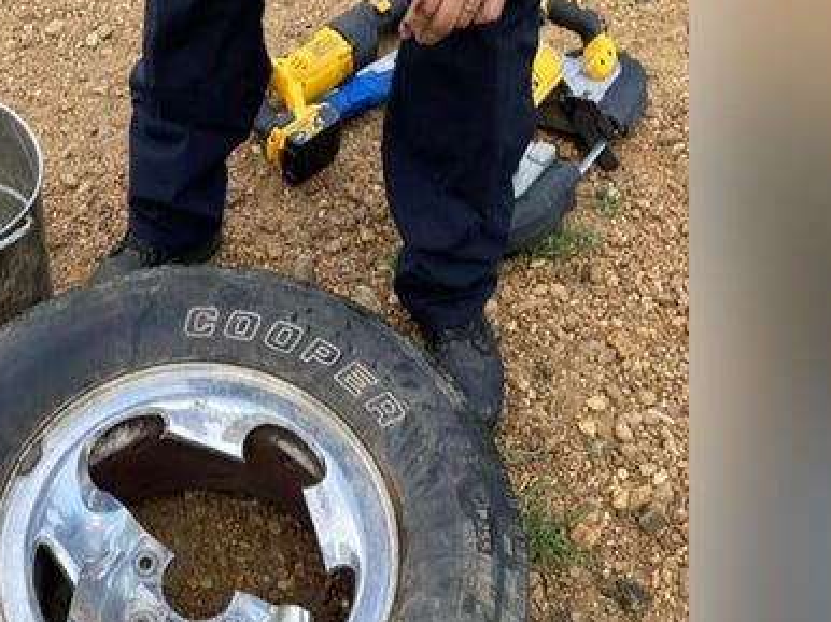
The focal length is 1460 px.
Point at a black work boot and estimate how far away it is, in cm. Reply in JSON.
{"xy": [145, 257], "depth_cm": 185.4}
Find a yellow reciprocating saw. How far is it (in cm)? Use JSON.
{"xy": [326, 67], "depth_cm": 202.8}
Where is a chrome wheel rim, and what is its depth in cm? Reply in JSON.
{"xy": [128, 562], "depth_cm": 157.2}
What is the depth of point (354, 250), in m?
1.986
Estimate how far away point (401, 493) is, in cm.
151.5
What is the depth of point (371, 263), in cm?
197.6
